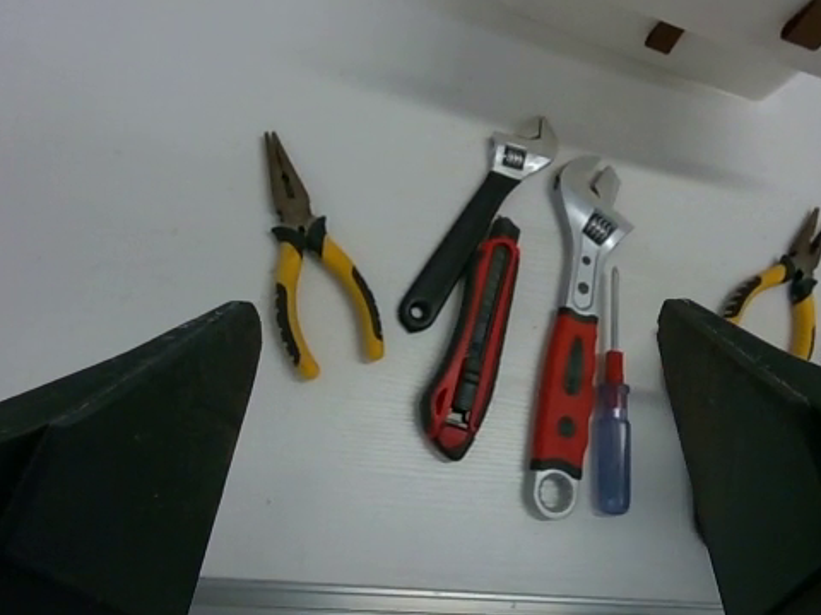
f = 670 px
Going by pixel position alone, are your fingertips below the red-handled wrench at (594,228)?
Yes.
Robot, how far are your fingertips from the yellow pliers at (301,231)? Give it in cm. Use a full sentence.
Distance from the claw tips to the yellow pliers at (301,231) is estimated at 28.3 centimeters.
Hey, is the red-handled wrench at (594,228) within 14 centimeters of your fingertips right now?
No
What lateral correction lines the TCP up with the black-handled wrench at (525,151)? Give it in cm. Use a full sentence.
The side offset from the fingertips to the black-handled wrench at (525,151) works out to 3.7 centimeters to the right.
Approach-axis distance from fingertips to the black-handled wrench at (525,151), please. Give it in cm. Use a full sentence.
The along-axis distance from the fingertips to the black-handled wrench at (525,151) works out to 27.4 centimeters.
